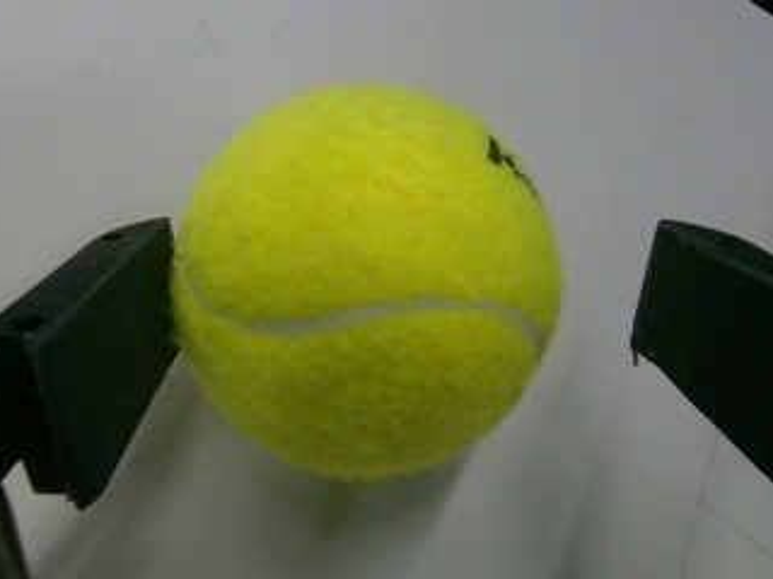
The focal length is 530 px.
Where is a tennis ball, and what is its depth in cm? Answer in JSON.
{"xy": [368, 278], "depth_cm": 6.4}
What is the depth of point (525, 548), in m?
0.12
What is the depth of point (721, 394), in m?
0.07
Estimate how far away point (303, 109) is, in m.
0.07
